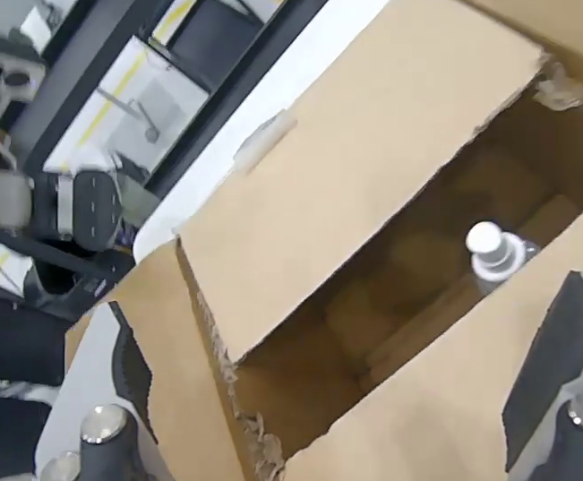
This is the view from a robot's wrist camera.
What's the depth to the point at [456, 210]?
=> 33.3 cm
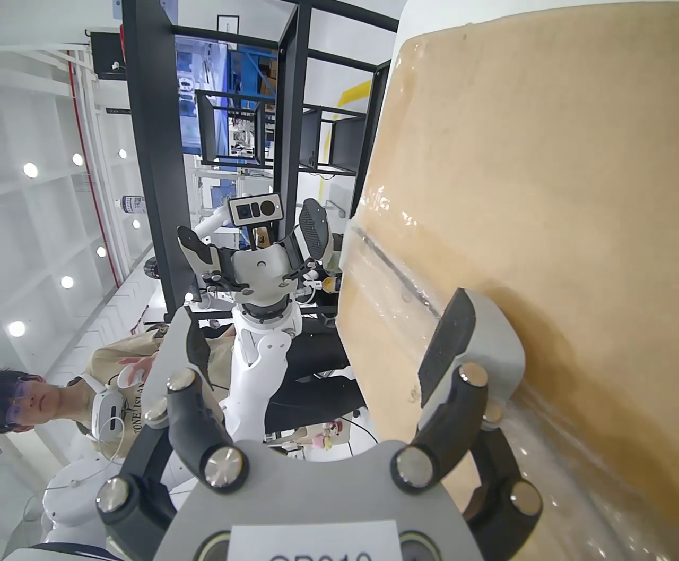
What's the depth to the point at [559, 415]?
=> 8.1 cm
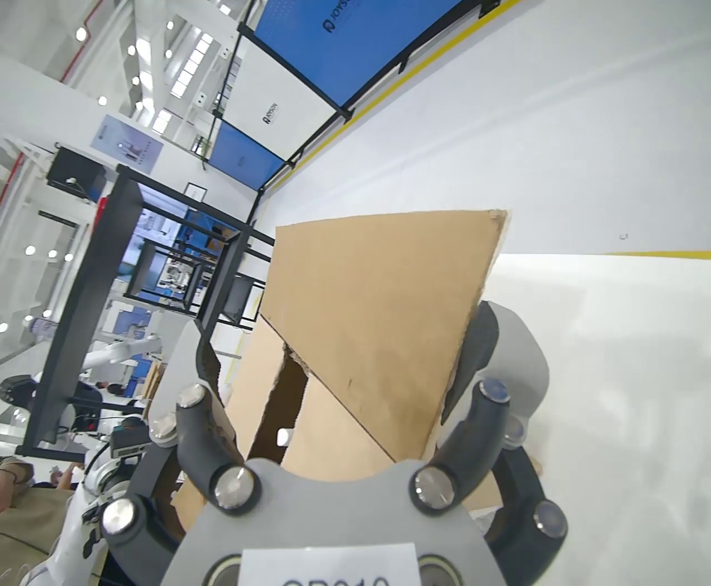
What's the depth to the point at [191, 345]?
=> 9.7 cm
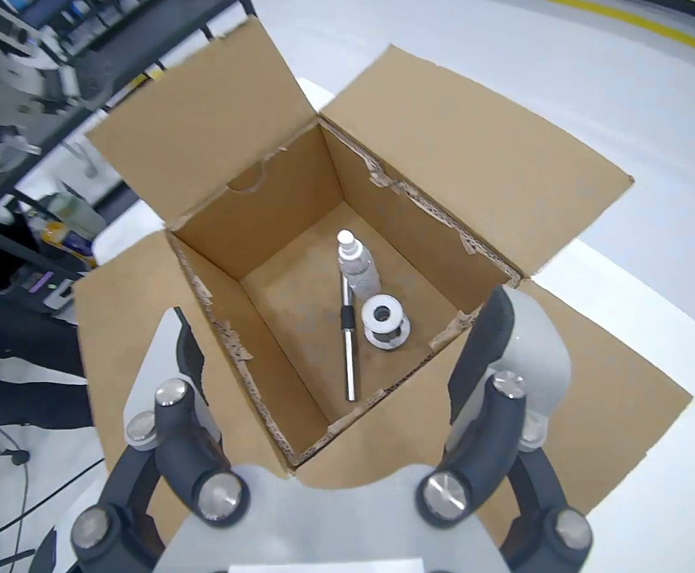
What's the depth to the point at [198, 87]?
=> 32.0 cm
